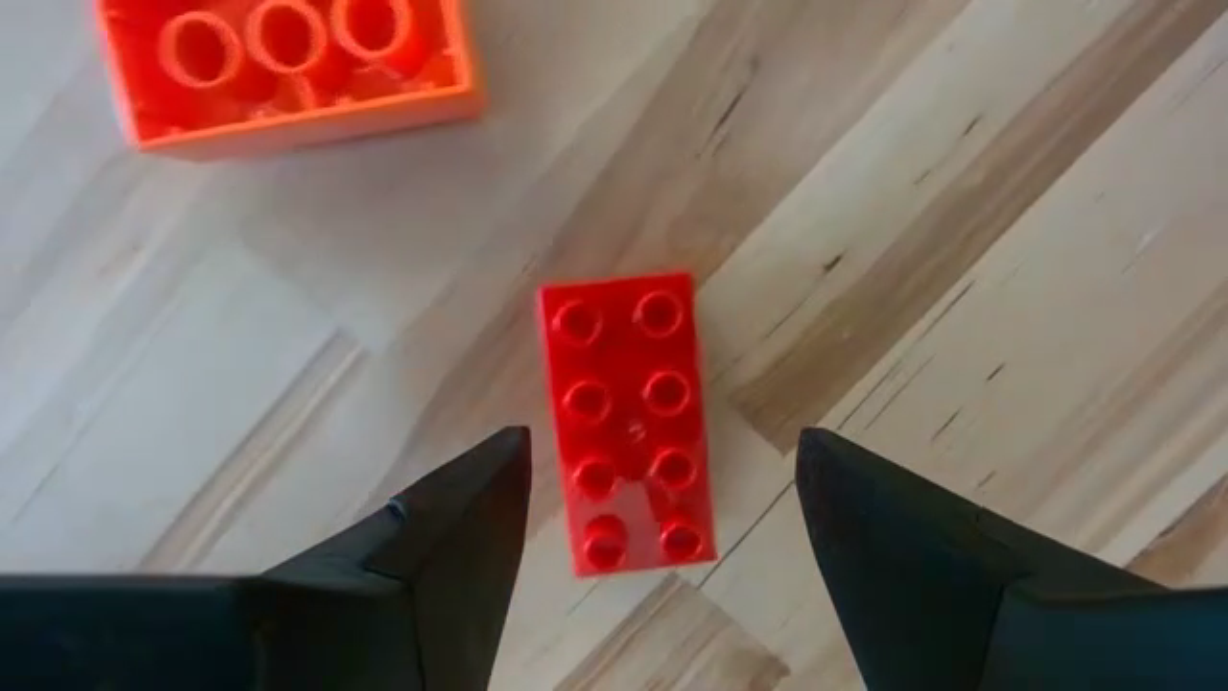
- To centre the orange block at pixel x=250, y=75 in the photo, should the orange block at pixel x=250, y=75 be slid right or left, as seen from the camera?
- right
- If the red two-by-four studded block at pixel x=620, y=338 and the orange block at pixel x=250, y=75 were packed into a tray keeping their left-to-right order from the photo, which end would the red two-by-four studded block at pixel x=620, y=338 go in, right or left?
- right
